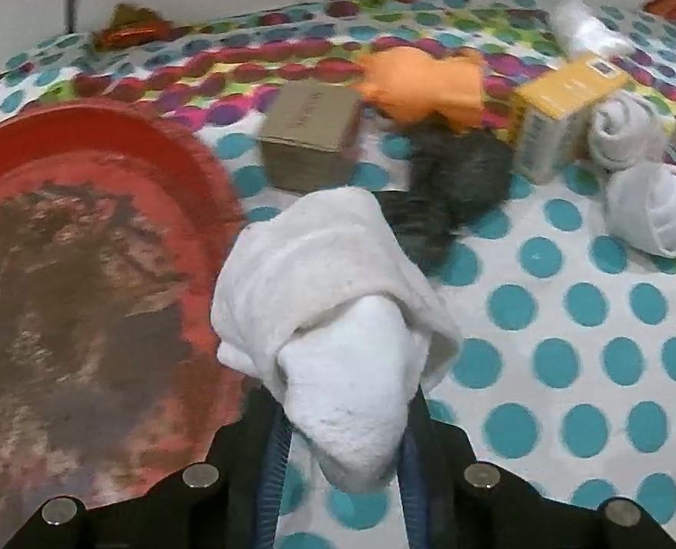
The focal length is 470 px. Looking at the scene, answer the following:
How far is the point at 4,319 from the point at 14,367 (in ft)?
0.11

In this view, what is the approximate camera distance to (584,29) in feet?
0.94

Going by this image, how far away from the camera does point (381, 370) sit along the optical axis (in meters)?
0.09

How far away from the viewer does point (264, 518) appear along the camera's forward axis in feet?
0.24

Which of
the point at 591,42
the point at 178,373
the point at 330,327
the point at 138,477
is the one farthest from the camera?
the point at 591,42

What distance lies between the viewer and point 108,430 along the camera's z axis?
0.19 meters

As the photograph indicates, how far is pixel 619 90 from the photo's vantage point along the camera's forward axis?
21.9 cm

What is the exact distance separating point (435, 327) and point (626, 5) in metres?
0.49

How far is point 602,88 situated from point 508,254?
114 millimetres

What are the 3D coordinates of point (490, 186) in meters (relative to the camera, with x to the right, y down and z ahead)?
(0.072, -0.041, 0.213)

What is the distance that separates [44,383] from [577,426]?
0.25 m

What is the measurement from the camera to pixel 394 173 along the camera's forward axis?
258mm

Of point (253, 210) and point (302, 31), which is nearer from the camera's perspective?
point (253, 210)

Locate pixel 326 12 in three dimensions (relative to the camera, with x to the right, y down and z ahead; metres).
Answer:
(-0.010, -0.224, 0.361)

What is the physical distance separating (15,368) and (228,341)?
0.540 ft

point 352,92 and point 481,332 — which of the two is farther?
point 352,92

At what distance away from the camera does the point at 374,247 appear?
11.1cm

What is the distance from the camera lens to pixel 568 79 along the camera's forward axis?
0.734ft

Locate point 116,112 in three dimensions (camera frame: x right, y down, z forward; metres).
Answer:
(-0.134, -0.097, 0.251)

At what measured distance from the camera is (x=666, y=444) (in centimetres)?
16.7

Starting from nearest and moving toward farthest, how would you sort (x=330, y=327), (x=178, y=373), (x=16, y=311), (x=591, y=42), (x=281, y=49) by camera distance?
(x=330, y=327)
(x=178, y=373)
(x=16, y=311)
(x=591, y=42)
(x=281, y=49)

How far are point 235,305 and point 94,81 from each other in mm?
320

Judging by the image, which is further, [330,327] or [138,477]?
[138,477]
